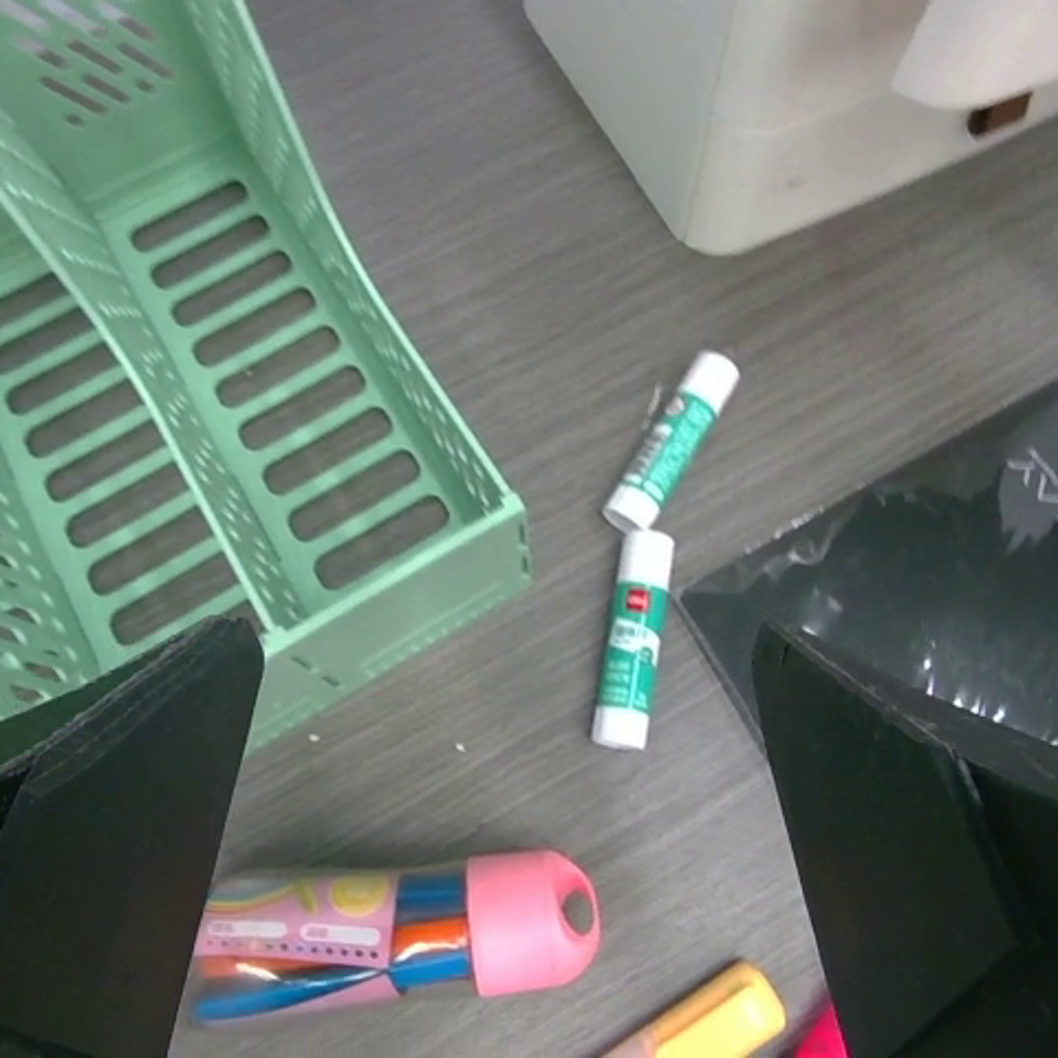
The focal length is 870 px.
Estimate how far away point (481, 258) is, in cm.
39.2
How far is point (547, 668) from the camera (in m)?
0.33
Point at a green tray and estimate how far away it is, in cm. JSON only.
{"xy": [38, 497], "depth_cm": 35.6}
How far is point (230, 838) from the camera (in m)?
0.32
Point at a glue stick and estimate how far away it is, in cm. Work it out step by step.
Position in the image: (644, 563)
Endpoints: (617, 749), (651, 531)
Apparent size = √((651 − 617)² + (749 − 531)²) = 221 px
True size ≈ 8.2 cm
Depth = focal length × true size / apparent size = 870 × 8.2 / 221 = 32.3 cm
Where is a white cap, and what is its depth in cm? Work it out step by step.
Position in the image: (620, 728)
Endpoints: (594, 726), (647, 731)
Apparent size = √((647 − 594)² + (731 − 726)²) = 53 px
True size ≈ 1.9 cm
Depth = focal length × true size / apparent size = 870 × 1.9 / 53 = 31.2 cm
